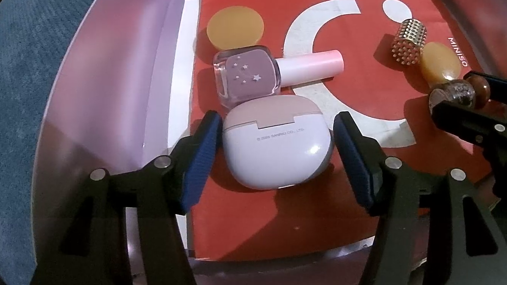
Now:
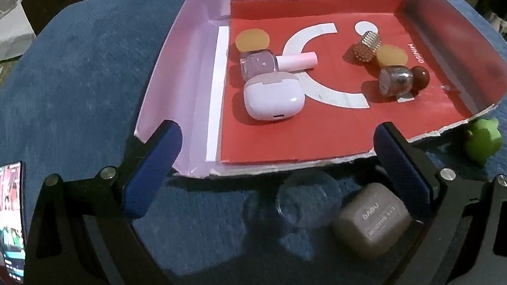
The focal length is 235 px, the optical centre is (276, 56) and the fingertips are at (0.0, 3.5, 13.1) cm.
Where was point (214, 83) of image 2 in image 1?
[173, 97]
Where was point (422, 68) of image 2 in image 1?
[479, 78]
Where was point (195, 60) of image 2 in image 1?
[147, 54]
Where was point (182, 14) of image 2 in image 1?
out of view
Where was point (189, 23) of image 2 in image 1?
out of view
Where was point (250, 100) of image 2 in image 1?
[238, 158]
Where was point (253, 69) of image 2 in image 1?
[238, 86]
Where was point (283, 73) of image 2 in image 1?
[293, 100]
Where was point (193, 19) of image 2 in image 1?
out of view
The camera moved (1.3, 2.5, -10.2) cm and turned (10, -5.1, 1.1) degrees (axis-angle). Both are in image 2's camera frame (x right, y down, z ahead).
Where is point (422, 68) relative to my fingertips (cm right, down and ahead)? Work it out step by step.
Match in image 1: (479, 78)
Lens distortion: too large to triangulate
Estimated depth ≈ 20.9 cm
Right of the camera ≈ 15.1 cm
Down from the camera ≈ 1.2 cm
From the fingertips = (right, down, depth) - fingertips = (15.1, 1.2, 20.9) - (0.0, 3.5, 13.1) = (15.1, -2.3, 7.8) cm
Between the fingers? no
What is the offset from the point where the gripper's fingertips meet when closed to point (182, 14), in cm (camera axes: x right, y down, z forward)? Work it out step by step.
Match in image 1: out of view, so can't triangulate
Estimated depth ≈ 21.1 cm
Right of the camera ≈ -9.0 cm
Down from the camera ≈ -4.1 cm
From the fingertips = (right, down, depth) - fingertips = (-9.0, -4.1, 21.1) - (0.0, 3.5, 13.1) = (-9.0, -7.6, 8.0) cm
Between the fingers? no
